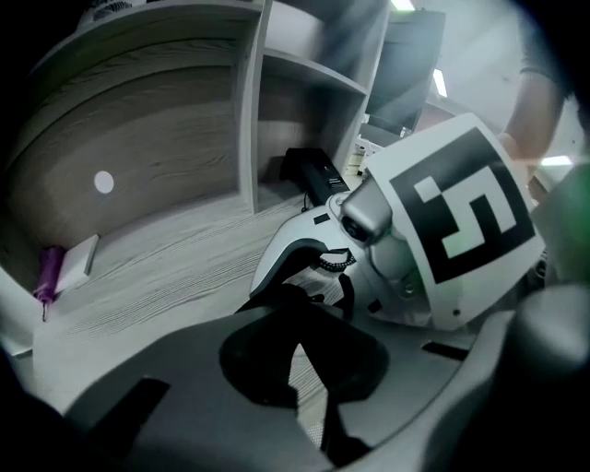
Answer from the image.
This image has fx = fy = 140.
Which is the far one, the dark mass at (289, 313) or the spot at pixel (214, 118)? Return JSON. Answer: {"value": "spot at pixel (214, 118)"}
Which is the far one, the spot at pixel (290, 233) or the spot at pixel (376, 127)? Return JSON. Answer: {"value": "spot at pixel (376, 127)"}
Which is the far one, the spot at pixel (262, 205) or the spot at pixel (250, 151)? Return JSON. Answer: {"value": "spot at pixel (262, 205)"}
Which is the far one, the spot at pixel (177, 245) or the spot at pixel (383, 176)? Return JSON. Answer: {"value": "spot at pixel (177, 245)"}
